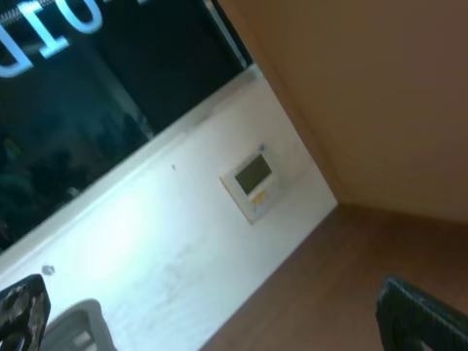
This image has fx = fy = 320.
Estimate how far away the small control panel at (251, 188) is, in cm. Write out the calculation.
Actual size ≈ 11.9 cm
Edge pixels: (235, 202), (276, 168)
Apparent size = √((276 - 235)² + (202 - 168)²) = 53 px
Distance = focal length · actual size / apparent size = 320 · 11.9 / 53 = 71.8 cm
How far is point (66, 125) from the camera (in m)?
0.65
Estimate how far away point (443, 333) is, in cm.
6.4
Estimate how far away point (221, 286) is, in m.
0.66
